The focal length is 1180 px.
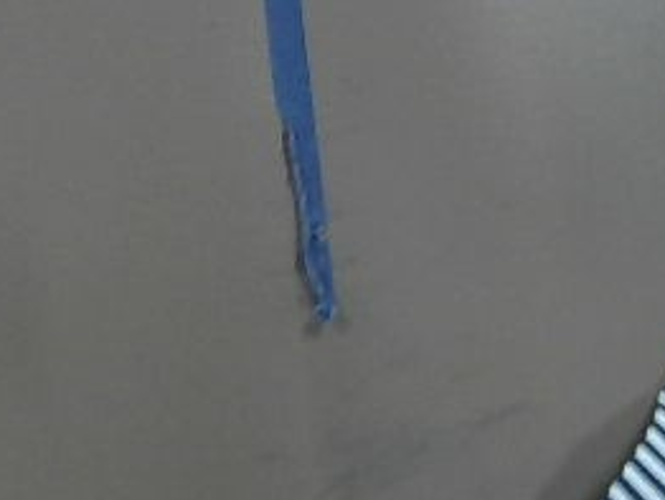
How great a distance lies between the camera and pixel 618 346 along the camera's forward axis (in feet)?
1.029

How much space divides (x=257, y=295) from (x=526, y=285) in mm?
71

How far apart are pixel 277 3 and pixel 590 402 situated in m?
0.134

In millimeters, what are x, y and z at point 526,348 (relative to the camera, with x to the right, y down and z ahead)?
(51, 26, 310)

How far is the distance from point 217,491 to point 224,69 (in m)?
0.107

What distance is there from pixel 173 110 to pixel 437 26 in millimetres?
75

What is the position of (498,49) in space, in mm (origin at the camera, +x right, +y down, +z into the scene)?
(46, -55, 320)

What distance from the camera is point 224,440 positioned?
0.295 metres

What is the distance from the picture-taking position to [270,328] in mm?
301

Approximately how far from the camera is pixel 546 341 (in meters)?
0.311

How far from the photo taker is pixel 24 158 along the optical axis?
298 millimetres

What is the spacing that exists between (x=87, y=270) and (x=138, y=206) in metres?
0.020

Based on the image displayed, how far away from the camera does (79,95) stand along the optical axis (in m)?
0.302

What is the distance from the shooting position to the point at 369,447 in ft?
0.985

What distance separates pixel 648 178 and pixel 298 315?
104mm

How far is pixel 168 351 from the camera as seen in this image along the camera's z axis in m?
0.296

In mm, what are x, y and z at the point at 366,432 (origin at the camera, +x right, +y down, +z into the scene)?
(9, 46, 301)

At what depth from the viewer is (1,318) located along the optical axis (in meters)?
0.291
